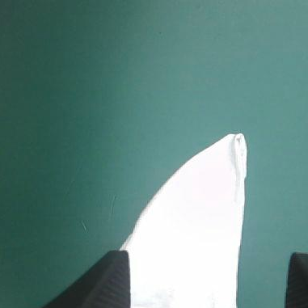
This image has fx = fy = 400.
the T-shirt located at (196, 235) forward offset from the jaw tips along the gripper's axis: 21 centimetres
